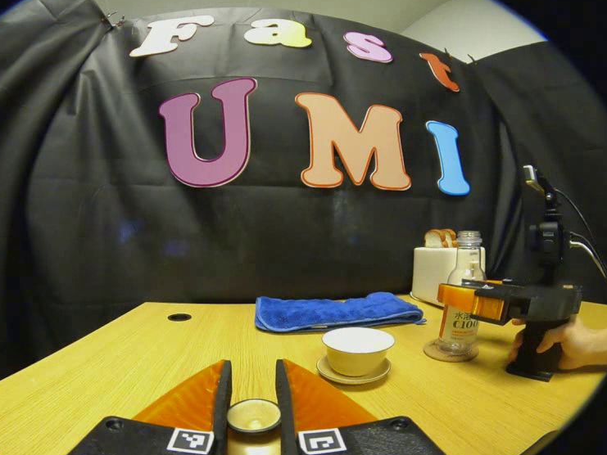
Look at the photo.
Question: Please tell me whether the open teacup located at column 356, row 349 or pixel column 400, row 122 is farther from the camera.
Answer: pixel column 400, row 122

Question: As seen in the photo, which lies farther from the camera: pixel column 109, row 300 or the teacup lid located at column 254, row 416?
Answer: pixel column 109, row 300

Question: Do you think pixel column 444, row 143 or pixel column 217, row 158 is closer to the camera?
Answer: pixel column 217, row 158

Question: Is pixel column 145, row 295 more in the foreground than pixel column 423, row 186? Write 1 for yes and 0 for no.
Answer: 1

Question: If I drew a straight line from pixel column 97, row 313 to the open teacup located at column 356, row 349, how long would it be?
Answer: 66.6 cm

